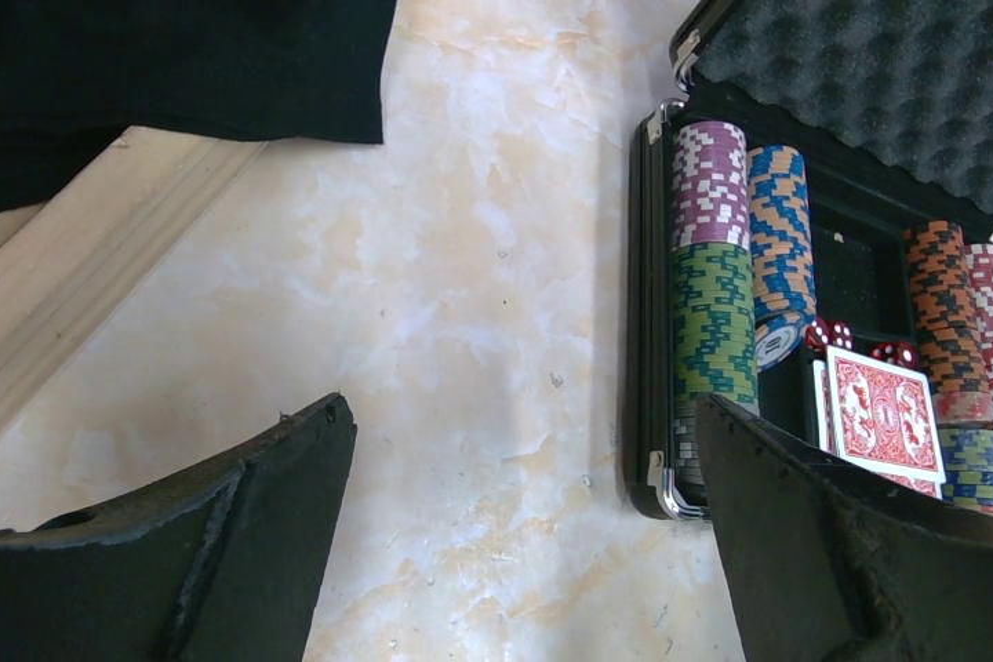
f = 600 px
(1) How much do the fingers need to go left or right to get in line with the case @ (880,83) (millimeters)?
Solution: right by 193
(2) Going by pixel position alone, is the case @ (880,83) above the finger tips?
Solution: yes
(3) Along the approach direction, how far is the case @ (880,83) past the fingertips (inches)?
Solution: 8.9
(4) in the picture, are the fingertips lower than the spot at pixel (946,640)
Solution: no
